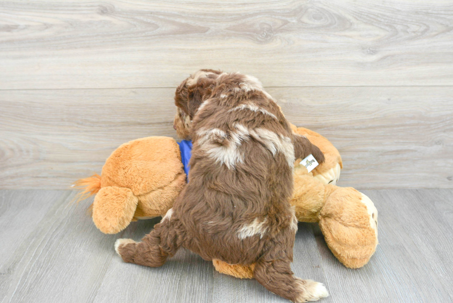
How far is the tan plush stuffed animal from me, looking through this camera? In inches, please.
28.1
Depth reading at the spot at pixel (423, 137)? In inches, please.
33.7
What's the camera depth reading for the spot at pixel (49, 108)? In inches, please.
33.2
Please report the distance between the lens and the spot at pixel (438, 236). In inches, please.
30.2
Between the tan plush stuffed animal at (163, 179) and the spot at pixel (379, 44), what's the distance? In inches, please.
16.5
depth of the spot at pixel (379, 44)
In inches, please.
31.2
